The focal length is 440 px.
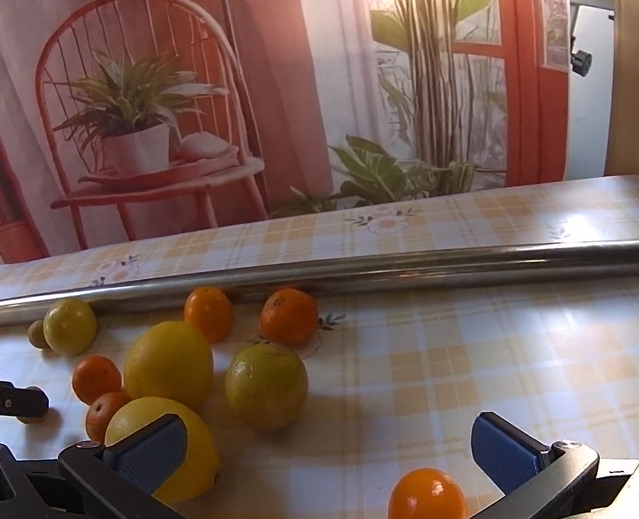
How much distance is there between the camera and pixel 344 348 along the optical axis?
0.291m

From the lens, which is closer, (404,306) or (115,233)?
(404,306)

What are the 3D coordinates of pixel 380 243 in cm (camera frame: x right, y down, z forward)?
(5.4, -1.5, 39.4)

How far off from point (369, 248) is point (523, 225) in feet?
0.481

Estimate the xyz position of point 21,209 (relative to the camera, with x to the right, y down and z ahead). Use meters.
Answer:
(-0.674, -0.134, 0.849)

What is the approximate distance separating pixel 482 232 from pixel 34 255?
98.7 cm

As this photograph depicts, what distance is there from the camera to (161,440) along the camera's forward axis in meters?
0.107

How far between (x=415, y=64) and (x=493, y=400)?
21.20 inches

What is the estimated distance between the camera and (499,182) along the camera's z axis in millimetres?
692

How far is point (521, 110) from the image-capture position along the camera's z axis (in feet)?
2.039

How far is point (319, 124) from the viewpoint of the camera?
0.699 m

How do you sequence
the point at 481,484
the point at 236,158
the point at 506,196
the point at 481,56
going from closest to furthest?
1. the point at 481,484
2. the point at 506,196
3. the point at 481,56
4. the point at 236,158

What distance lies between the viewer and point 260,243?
1.414 feet

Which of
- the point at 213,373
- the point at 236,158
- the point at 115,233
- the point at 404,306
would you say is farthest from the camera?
the point at 115,233

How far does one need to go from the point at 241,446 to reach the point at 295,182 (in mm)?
579

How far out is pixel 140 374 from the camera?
0.796 feet

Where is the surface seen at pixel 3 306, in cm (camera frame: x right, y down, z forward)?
(-33.3, 3.9, 38.4)

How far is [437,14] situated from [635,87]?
295 mm

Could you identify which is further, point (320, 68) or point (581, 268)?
point (320, 68)

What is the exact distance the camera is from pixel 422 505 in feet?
0.530

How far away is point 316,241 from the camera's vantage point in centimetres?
41.4

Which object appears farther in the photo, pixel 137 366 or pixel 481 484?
pixel 137 366

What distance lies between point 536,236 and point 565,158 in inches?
14.97
